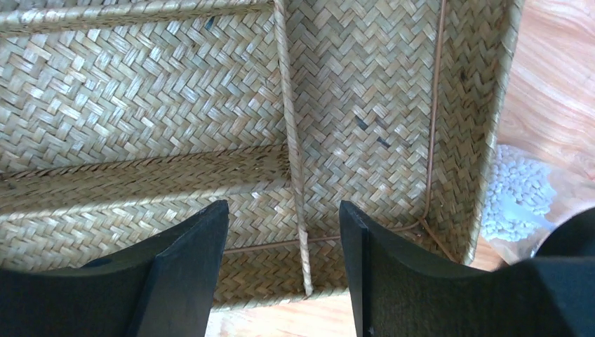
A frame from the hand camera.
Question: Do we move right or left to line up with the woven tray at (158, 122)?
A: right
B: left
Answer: B

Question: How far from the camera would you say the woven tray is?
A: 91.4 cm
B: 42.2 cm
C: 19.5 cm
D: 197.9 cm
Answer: C

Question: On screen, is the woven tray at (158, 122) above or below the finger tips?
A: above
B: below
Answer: A

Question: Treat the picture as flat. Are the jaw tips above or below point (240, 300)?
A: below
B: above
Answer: B

